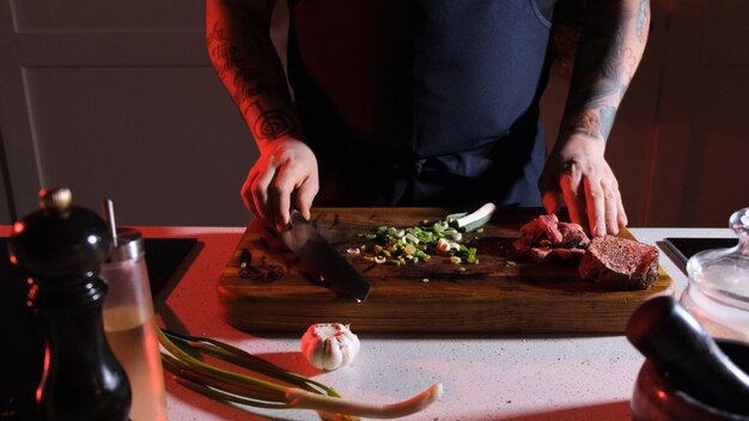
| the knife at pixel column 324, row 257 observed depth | 1.337 m |
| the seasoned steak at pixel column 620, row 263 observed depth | 1.277 m |
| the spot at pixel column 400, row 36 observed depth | 1.604 m |
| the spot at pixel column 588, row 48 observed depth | 1.753 m |
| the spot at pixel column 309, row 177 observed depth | 1.502 m |
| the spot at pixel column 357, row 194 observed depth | 1.713 m |
